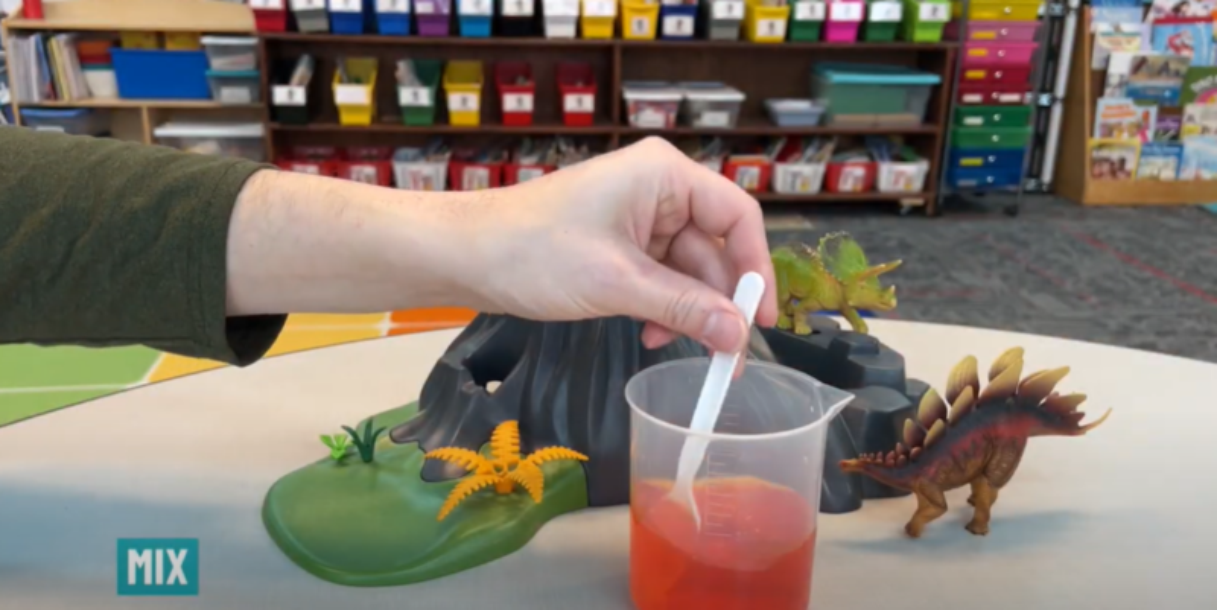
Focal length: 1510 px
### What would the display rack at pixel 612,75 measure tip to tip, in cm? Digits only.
196

